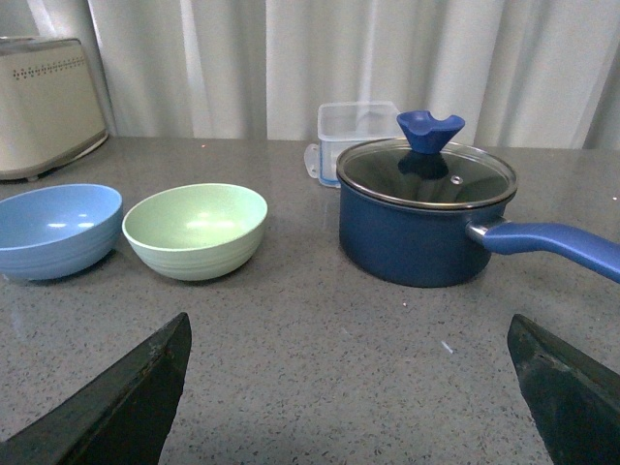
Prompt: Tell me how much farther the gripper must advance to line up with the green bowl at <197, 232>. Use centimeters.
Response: 28.9 centimetres

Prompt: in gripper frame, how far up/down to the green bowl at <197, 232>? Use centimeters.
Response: down 13.5 centimetres

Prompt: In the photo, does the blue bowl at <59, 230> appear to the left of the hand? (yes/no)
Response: yes

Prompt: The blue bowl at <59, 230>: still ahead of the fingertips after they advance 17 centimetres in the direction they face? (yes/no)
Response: yes

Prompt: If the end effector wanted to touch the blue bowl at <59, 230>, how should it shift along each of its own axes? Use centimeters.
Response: left 28.2 centimetres, down 13.2 centimetres and forward 28.7 centimetres

